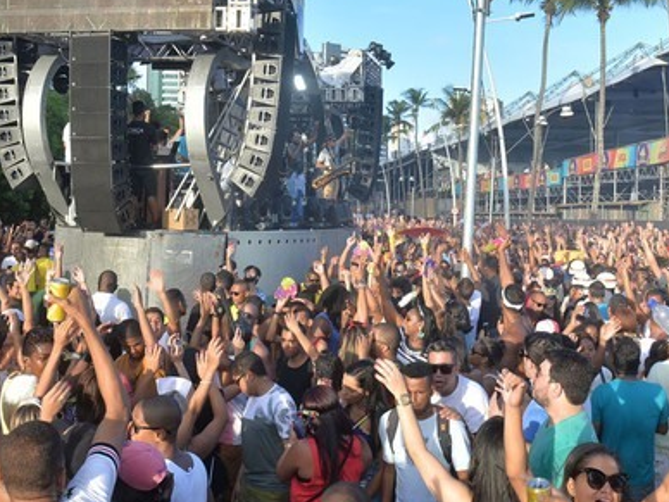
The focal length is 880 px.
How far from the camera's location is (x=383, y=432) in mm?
4653

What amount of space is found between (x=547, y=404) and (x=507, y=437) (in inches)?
38.7

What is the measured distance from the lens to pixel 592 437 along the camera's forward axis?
4174 millimetres

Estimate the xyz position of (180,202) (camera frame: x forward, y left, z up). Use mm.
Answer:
(15732, 2759, 865)

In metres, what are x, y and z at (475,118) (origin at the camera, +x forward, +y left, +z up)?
(13.63, -2.18, 2.06)

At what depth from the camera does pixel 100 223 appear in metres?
14.1

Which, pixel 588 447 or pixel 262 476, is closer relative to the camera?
pixel 588 447

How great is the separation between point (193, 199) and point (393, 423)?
11.1 metres

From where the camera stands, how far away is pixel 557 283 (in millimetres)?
12932

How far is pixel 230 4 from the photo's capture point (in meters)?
13.2

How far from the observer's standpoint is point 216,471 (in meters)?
6.59

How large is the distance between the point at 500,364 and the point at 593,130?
50.4m

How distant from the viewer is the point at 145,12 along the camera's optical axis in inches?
521

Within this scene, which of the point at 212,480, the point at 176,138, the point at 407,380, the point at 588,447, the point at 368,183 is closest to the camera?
the point at 588,447

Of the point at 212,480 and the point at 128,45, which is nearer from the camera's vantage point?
the point at 212,480

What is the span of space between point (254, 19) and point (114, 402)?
1057 centimetres

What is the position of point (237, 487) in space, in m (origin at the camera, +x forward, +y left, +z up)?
(6.13, 0.67, -1.62)

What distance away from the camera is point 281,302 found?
338 inches

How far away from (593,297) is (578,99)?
42393 mm

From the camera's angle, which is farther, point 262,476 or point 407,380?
point 262,476

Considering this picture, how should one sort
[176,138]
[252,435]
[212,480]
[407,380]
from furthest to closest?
[176,138]
[212,480]
[252,435]
[407,380]

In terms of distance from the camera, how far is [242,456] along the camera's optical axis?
6.07 meters

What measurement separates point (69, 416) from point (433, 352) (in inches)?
87.6
